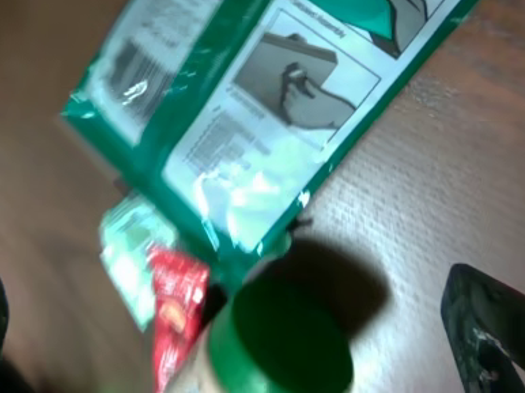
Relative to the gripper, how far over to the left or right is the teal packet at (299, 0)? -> From here, 3.4 cm right.
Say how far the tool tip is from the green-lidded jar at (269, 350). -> Estimated at 11.3 cm.
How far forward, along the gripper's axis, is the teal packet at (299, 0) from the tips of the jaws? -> 11.9 cm in the pointing direction.
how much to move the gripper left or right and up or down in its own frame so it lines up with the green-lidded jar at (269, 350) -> Go 2.3 cm right and 8.9 cm down.
